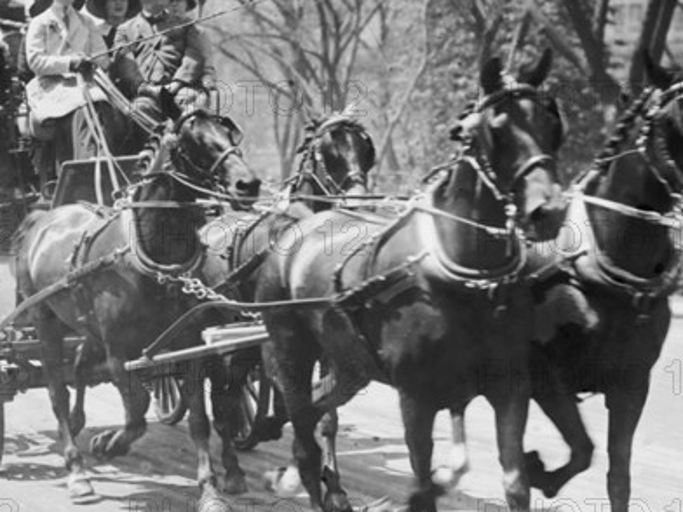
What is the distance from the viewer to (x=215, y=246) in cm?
945

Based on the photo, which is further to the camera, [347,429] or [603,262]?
[347,429]

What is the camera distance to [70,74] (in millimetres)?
10712

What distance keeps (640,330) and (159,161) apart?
3.62 m

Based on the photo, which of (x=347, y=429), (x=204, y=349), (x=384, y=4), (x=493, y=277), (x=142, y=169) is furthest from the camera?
(x=384, y=4)

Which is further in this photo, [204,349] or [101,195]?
[101,195]

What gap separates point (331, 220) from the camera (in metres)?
7.61

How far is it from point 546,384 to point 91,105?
15.8 feet

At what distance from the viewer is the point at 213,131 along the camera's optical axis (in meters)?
8.40

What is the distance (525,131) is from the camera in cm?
595

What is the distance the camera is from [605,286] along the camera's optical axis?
258 inches

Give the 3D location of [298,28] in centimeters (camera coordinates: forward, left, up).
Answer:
(2431, 81, 429)

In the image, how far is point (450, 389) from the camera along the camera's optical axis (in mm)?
6609

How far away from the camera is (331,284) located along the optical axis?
716cm

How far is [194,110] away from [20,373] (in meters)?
3.21

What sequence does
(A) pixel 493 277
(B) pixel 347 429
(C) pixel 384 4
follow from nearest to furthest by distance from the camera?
(A) pixel 493 277
(B) pixel 347 429
(C) pixel 384 4

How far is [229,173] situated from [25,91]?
4.20 metres

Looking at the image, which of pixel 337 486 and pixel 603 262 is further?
pixel 337 486

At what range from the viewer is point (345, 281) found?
7.03 metres

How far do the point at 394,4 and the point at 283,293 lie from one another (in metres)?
24.8

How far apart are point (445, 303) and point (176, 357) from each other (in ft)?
8.98

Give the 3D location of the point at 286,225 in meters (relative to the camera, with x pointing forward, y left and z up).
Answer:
(8.08, 0.35, 0.19)

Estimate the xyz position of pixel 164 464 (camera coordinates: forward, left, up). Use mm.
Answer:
(10562, 1464, -1724)
